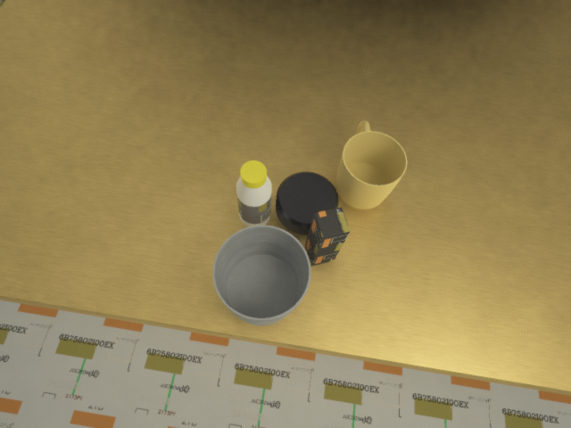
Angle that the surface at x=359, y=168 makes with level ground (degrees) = 0
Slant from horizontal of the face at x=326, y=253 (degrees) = 90
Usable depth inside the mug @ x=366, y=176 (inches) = 3
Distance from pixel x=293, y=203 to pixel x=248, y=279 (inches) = 5
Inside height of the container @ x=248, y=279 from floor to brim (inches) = 3
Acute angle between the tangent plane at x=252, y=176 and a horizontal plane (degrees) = 0
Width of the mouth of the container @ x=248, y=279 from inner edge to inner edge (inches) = 4
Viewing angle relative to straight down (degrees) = 25
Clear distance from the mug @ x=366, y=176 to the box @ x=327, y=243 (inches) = 2
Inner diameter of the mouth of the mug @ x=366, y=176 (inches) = 3
